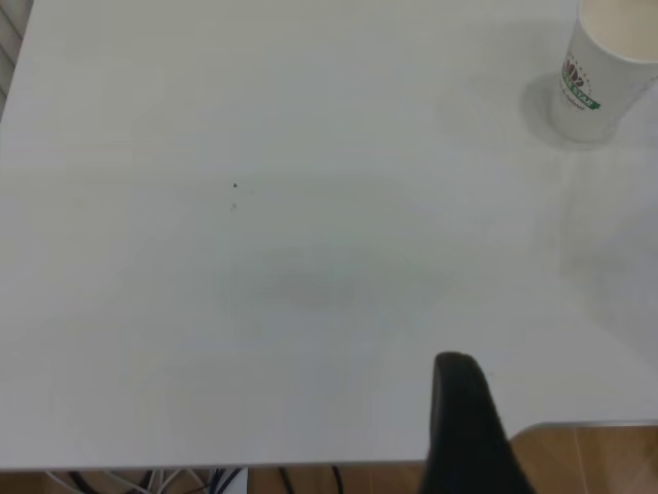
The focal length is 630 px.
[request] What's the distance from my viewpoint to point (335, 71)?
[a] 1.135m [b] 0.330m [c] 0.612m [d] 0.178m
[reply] [c] 0.612m
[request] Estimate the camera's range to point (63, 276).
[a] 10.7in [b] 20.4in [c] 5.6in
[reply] [b] 20.4in
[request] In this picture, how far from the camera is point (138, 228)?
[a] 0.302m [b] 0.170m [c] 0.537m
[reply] [c] 0.537m
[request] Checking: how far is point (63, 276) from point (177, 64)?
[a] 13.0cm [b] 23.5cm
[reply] [b] 23.5cm
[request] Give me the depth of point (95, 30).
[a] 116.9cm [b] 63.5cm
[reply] [b] 63.5cm
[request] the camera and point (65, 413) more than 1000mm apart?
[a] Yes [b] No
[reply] [b] No
